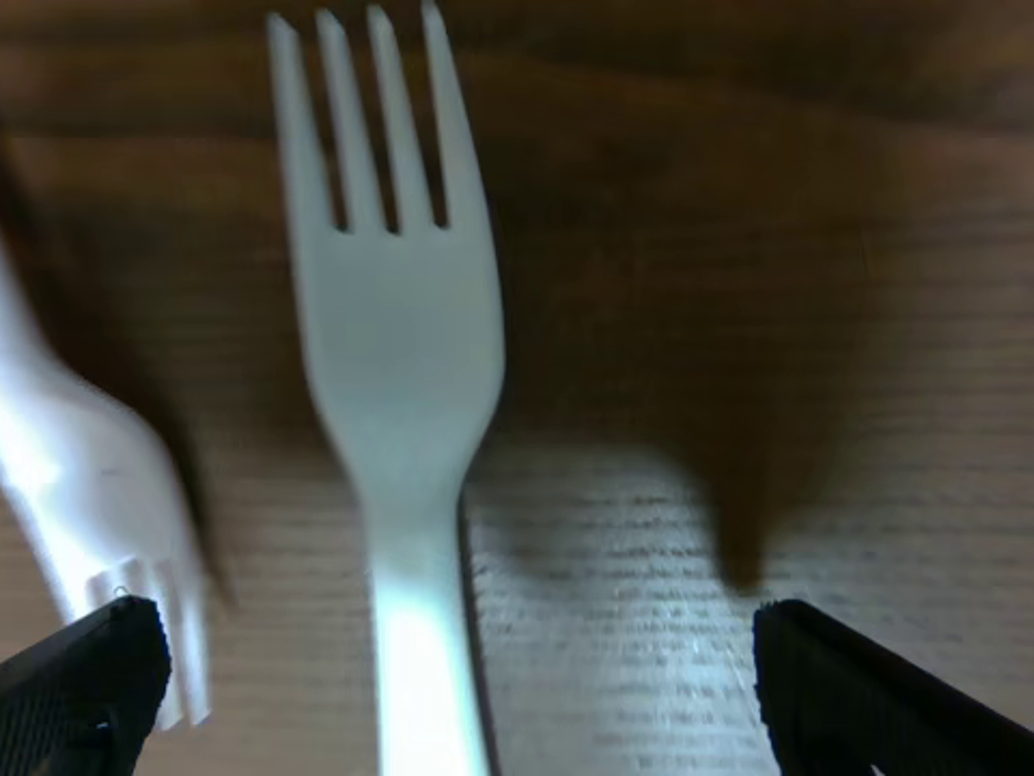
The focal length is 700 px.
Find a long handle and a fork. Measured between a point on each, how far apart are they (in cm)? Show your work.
Long handle: at (429, 703), depth ≈ 10.9 cm
Fork: at (399, 309), depth ≈ 9.2 cm
Difference in the image plane ≈ 6.0 cm
Depth difference = 10.9 - 9.2 = 1.7 cm
Distance = sqrt(difference in the image plane^2 + depth difference^2) = sqrt(6.0^2 + 1.7^2) = 6.2 cm
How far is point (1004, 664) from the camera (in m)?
0.102
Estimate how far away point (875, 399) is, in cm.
9.1
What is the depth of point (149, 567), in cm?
10.9
